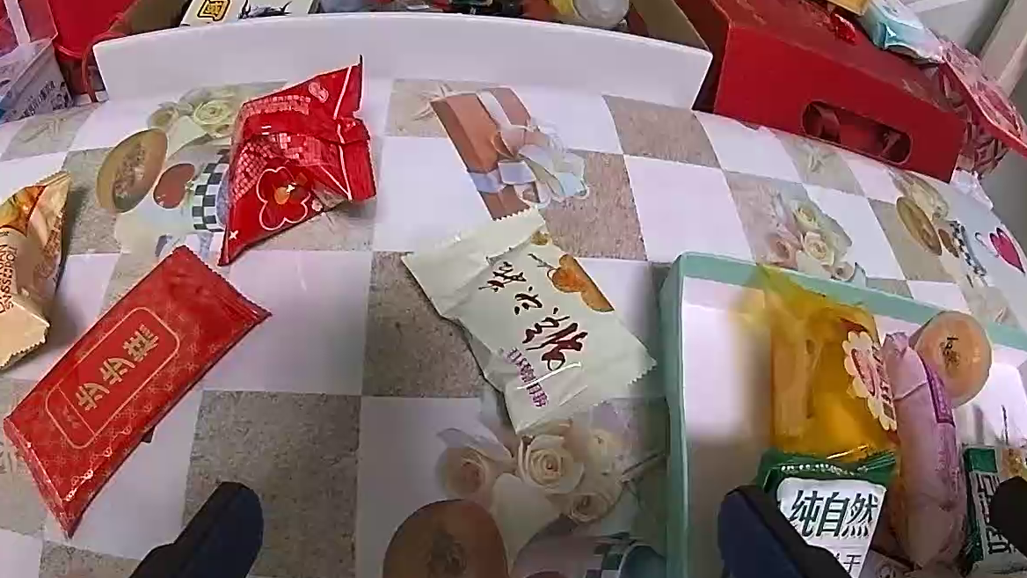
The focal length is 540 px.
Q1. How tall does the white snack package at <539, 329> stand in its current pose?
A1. 0.8 inches.

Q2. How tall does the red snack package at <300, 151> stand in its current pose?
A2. 2.2 inches.

